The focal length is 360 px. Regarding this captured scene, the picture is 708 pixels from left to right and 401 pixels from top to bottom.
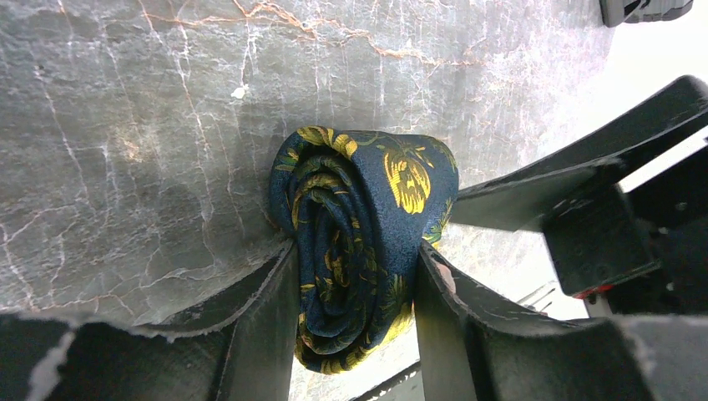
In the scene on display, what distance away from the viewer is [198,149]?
0.117m

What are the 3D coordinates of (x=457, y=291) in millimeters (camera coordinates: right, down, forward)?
(24, 22, 89)

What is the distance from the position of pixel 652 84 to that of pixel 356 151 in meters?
0.773

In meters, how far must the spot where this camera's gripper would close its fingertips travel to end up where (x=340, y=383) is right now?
0.107

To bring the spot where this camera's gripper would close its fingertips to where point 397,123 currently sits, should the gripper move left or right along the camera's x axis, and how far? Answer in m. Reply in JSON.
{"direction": "right", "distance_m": 0.023}

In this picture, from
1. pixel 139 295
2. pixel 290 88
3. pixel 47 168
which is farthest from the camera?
pixel 290 88

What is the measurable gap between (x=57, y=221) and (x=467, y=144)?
0.807 ft

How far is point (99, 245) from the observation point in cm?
10.2

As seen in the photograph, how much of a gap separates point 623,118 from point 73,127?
205 millimetres

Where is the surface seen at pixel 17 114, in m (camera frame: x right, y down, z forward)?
(-0.080, -0.020, 0.083)

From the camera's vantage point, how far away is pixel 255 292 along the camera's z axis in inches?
3.53

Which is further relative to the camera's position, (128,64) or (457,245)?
(457,245)

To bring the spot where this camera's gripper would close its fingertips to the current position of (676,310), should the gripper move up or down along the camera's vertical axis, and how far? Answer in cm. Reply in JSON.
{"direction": "down", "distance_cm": 2.7}

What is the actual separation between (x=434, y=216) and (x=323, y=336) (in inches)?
2.32

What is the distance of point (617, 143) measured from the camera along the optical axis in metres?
0.156

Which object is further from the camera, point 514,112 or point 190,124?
point 514,112

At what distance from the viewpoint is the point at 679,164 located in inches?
6.39

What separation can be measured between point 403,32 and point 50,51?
149 mm

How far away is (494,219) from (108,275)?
0.552 ft

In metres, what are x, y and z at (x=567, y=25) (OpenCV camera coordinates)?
(0.240, -0.204, 0.414)

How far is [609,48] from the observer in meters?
0.653

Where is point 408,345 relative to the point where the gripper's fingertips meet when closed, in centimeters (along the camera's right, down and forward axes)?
(3.9, 8.9, 12.0)

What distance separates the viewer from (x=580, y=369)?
0.039 m

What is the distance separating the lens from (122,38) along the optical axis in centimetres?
9.5

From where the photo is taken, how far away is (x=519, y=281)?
494mm

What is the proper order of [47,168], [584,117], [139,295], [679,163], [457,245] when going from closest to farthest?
1. [47,168]
2. [139,295]
3. [679,163]
4. [457,245]
5. [584,117]
